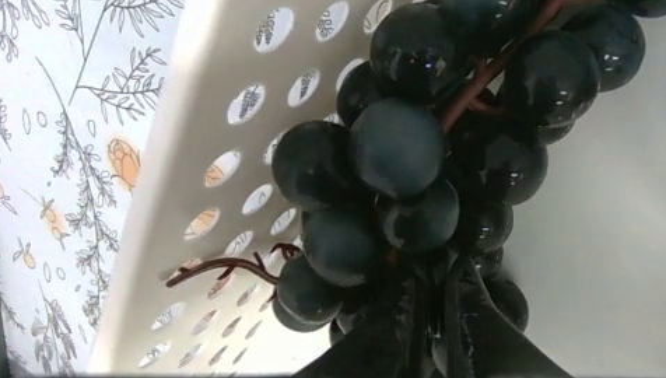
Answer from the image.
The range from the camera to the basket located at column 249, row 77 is 10 centimeters.
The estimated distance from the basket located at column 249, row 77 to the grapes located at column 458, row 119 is 4 centimeters.
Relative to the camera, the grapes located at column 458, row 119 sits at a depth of 12 centimeters.
